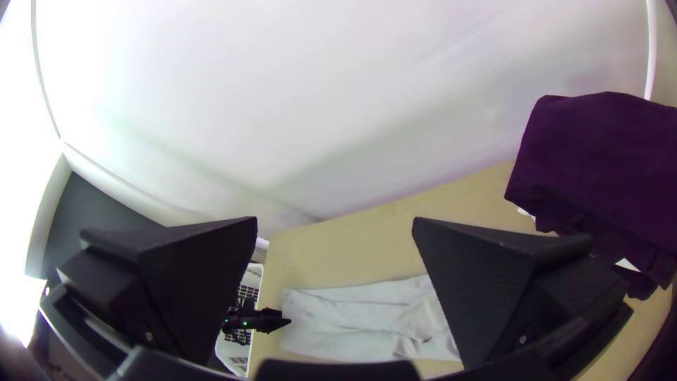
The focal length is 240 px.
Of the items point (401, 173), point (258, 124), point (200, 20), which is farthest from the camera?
point (401, 173)

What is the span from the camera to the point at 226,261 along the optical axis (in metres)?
0.072

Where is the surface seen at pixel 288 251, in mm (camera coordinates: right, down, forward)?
(-184, 323, 819)

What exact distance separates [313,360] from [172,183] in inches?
32.86

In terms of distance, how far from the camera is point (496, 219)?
1.224ft

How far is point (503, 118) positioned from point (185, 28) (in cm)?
65.8

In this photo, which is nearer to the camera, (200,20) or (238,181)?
(200,20)

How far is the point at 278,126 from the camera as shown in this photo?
54.7 cm

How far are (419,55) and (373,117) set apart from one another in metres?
0.175

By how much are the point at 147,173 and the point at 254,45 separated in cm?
81.5

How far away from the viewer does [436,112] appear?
1.518 ft

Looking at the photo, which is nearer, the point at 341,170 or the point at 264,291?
the point at 341,170

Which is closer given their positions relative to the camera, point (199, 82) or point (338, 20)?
point (338, 20)

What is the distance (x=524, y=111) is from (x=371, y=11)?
0.379m

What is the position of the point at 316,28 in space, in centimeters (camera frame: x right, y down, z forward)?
(-3.6, -20.8, 33.8)

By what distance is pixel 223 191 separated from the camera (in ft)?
2.768

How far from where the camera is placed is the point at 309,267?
2.281 ft

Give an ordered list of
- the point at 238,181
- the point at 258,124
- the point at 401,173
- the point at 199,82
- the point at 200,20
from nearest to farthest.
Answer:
the point at 200,20 < the point at 199,82 < the point at 258,124 < the point at 401,173 < the point at 238,181

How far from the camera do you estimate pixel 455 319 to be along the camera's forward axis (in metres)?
0.065

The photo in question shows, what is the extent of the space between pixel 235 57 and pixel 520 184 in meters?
0.490

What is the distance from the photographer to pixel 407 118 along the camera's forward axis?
49.0 centimetres

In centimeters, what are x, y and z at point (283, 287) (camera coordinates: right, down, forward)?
(-19.3, 43.3, 74.0)

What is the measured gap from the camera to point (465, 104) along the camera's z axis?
1.416 ft
